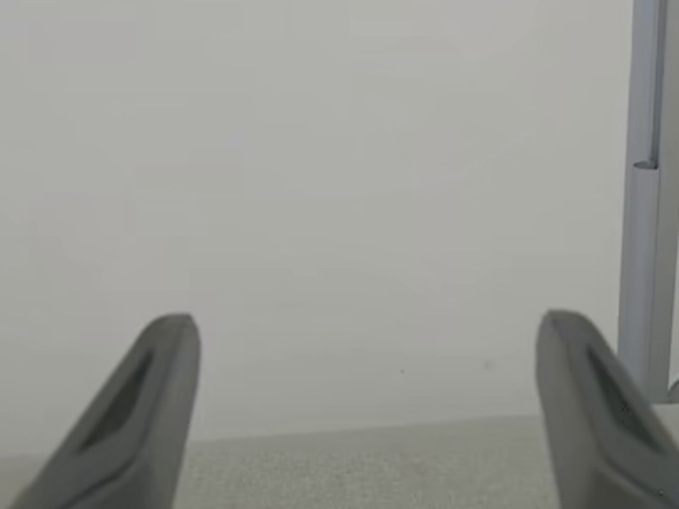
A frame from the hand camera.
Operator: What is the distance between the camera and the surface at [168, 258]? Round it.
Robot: 0.60m
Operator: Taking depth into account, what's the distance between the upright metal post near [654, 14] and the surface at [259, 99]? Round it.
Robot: 0.29m
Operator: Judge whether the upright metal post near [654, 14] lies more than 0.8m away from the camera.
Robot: No
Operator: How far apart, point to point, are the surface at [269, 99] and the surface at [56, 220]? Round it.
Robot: 0.17m
